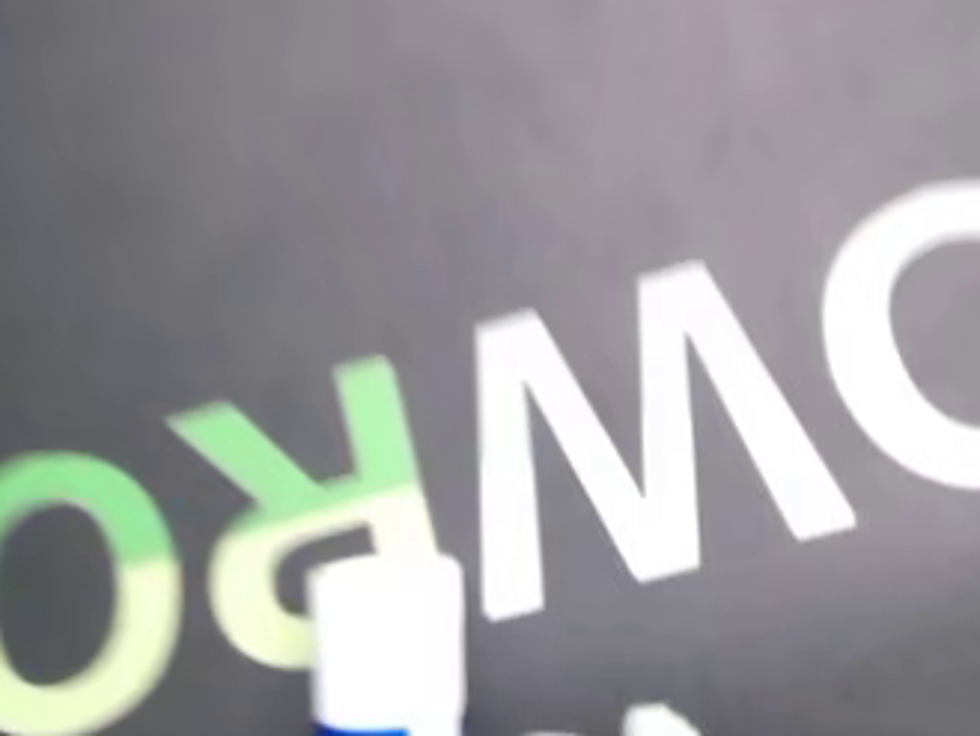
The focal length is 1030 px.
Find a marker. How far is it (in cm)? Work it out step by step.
Position in the image: (391, 615)
Edges: (317, 729), (460, 725)
Apparent size = √((460 − 317)² + (729 − 725)²) = 143 px
True size ≈ 1.7 cm
Depth = focal length × true size / apparent size = 1030 × 1.7 / 143 = 12.2 cm
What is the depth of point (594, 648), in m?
0.136
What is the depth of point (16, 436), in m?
0.153
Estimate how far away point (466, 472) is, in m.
0.142
